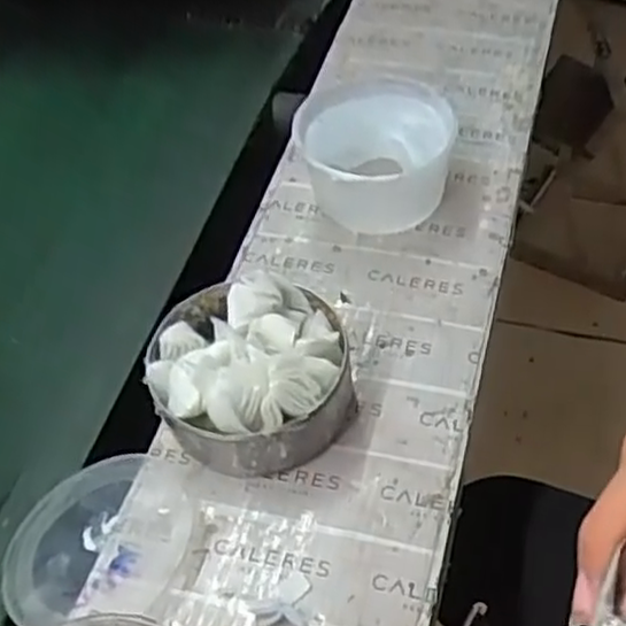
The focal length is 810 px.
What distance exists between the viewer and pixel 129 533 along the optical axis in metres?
0.49

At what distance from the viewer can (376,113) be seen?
0.63 meters

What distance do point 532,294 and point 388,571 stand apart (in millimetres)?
1301

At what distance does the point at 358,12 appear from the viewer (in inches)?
33.45

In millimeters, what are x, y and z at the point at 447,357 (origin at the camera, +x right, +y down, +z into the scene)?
(92, 30, 545)

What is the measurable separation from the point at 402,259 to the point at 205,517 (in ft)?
0.79

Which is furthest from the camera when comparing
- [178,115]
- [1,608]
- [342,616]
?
[178,115]

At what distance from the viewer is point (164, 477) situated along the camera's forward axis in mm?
506

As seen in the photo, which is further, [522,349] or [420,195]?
[522,349]

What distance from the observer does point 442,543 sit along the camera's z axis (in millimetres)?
463

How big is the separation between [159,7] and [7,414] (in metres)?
0.44

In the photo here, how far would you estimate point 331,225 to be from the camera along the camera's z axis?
639mm

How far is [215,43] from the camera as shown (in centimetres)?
87.7

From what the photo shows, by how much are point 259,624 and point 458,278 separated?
283mm

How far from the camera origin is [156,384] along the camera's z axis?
490 mm

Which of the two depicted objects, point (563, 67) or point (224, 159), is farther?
point (563, 67)

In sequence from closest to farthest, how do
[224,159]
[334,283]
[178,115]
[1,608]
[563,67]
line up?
1. [1,608]
2. [334,283]
3. [224,159]
4. [178,115]
5. [563,67]

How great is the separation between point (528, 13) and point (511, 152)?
205mm

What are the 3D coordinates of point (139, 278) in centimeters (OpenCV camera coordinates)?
(-13.3, -2.5, 66.1)

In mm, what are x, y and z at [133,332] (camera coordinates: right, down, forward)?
(-130, 16, 619)

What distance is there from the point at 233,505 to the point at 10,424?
0.21 m

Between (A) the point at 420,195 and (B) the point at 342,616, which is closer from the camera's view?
(B) the point at 342,616

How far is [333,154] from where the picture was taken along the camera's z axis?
62.0 centimetres
